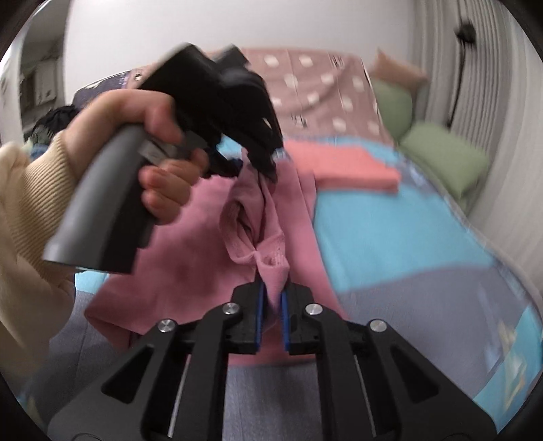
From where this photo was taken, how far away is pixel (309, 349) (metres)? 0.066 m
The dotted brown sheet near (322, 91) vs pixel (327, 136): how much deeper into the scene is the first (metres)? 0.126 m
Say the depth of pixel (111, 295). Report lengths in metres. 0.119 m
